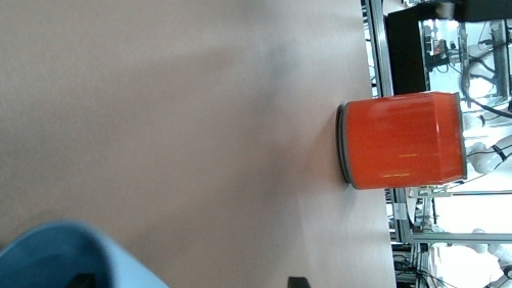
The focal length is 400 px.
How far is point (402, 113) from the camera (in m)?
0.676
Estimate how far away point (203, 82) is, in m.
0.343
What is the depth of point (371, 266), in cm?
90.1
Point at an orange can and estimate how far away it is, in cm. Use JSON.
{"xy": [399, 140], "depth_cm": 67.2}
